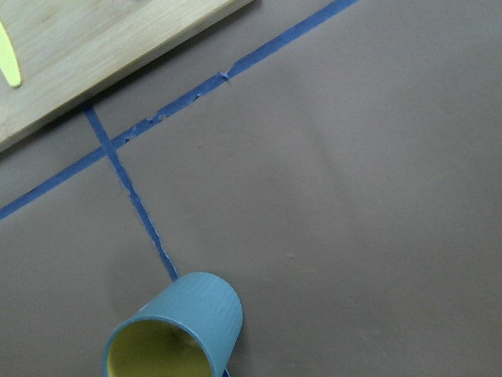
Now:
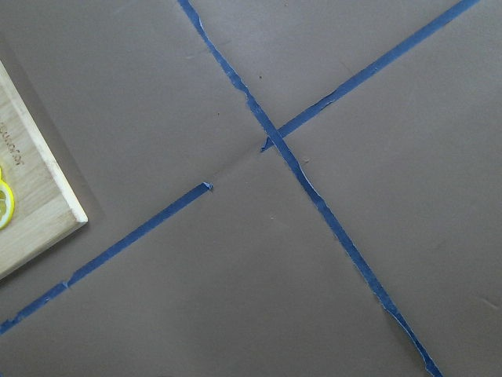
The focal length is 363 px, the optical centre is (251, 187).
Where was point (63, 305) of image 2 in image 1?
[219, 102]
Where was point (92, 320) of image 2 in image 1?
[254, 123]
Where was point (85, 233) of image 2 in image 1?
[253, 13]
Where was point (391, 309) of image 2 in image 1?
out of view
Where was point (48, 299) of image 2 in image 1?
[199, 95]
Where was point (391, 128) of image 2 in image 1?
out of view
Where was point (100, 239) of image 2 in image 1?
[274, 20]
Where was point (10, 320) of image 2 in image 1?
[148, 120]
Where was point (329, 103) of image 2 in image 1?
out of view
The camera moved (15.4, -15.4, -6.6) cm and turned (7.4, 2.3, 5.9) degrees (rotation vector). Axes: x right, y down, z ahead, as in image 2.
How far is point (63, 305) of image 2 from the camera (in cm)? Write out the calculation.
In image 1: (219, 102)
Lens distortion: small
Corrected for the turn = (219, 102) rotated by (-7.4, -2.3, -5.9) degrees = (199, 154)
Disparity in y = 154 - 305 = -151 px
Pixels from centre = 154 - 187 = -33 px
Depth = (focal length × move down - pixels from centre × move ahead) / disparity = (363 × (-15.4) - (-33) × (-6.6)) / (-151) = (-5590.2 - 217.8) / (-151) = -5808 / (-151) = 38.5 cm
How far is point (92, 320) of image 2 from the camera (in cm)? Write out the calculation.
In image 1: (254, 123)
Lens distortion: small
Corrected for the turn = (254, 123) rotated by (-7.4, -2.3, -5.9) degrees = (235, 171)
Disparity in y = 171 - 320 = -149 px
Pixels from centre = 171 - 187 = -16 px
Depth = (focal length × move down - pixels from centre × move ahead) / disparity = (363 × (-15.4) - (-16) × (-6.6)) / (-149) = (-5590.2 - 105.6) / (-149) = -5695.8 / (-149) = 38.2 cm
